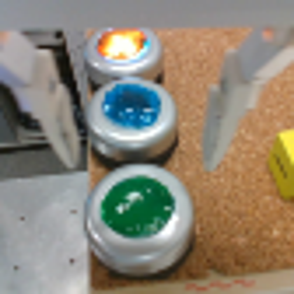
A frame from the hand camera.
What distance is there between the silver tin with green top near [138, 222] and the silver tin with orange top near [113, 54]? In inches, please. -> Approximately 6.1 inches.
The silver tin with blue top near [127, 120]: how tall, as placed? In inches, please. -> Approximately 1.8 inches.
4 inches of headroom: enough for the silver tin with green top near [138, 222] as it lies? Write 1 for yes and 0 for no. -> 1
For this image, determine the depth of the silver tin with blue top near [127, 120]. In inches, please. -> Approximately 10.1 inches.
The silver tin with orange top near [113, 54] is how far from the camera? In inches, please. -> Approximately 12.0 inches.
